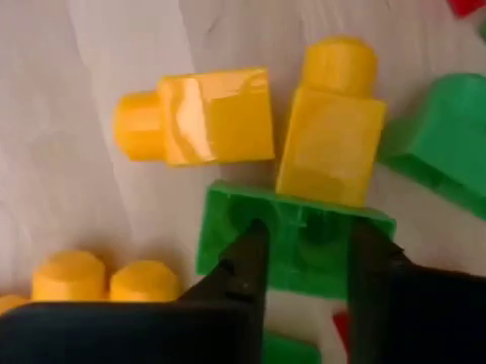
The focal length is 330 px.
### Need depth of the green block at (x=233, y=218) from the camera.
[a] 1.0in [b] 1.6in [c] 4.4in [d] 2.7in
c

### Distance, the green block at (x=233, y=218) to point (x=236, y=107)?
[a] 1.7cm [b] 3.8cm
b

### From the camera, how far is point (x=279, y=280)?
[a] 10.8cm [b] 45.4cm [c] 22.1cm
a

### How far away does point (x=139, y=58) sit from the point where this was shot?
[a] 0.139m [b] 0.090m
a

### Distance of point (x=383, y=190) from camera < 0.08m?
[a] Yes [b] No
b

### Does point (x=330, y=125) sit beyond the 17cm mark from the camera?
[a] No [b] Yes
a

